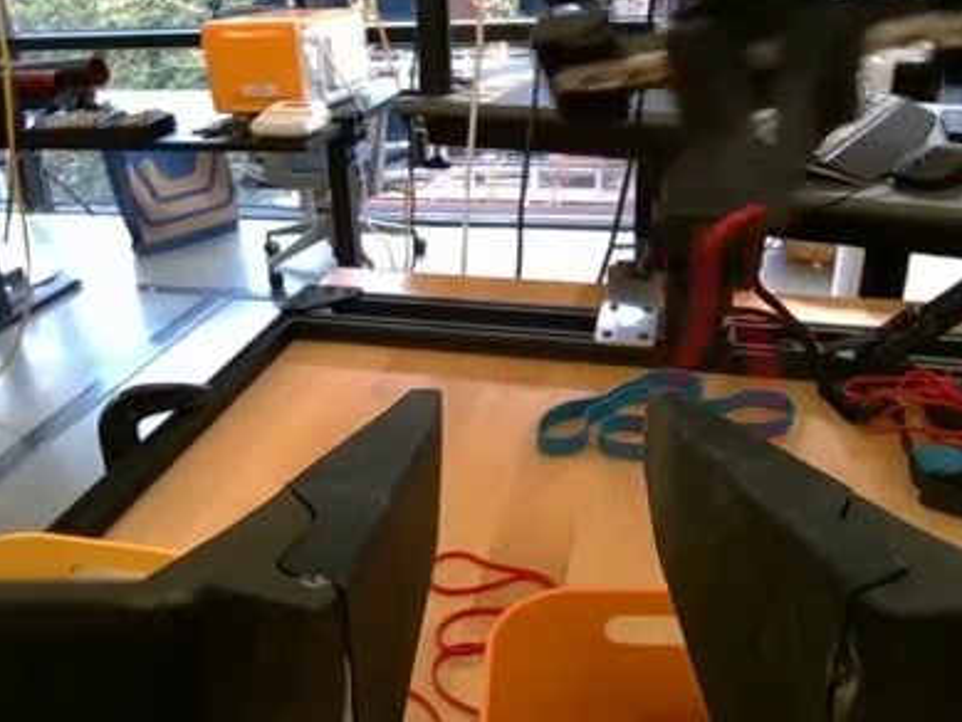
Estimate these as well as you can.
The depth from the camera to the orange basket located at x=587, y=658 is 334 millimetres.
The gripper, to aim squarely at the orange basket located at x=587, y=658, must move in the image down.
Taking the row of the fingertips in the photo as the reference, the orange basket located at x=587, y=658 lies below it.
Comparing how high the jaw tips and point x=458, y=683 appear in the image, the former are higher.
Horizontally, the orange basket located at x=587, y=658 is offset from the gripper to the right.
